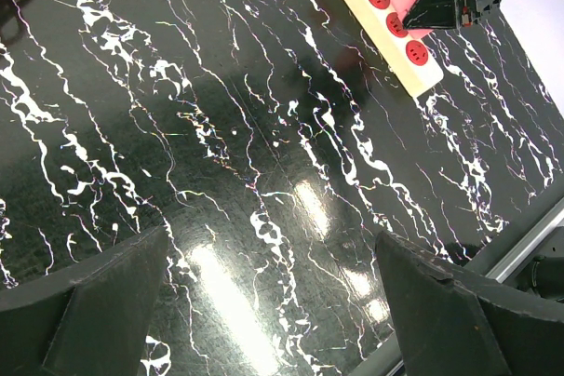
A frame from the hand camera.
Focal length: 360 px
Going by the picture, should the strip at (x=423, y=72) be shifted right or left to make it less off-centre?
left

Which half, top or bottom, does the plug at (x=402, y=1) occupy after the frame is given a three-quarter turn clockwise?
top

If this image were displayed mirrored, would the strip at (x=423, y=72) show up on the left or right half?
left

